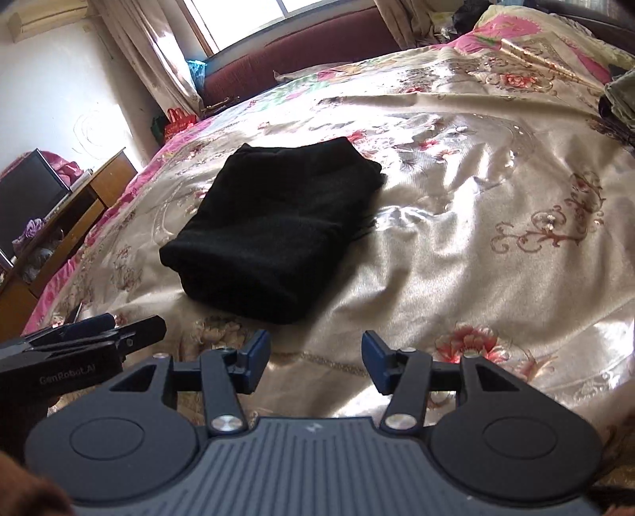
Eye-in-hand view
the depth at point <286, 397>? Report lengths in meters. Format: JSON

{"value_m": 0.182}

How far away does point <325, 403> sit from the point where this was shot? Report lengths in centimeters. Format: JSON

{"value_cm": 17.6}

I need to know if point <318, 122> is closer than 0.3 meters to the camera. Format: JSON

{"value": false}

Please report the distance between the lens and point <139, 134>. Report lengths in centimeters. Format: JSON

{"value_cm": 207.6}

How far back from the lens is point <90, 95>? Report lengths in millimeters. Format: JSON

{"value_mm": 1537}

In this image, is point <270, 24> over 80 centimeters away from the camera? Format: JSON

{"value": true}

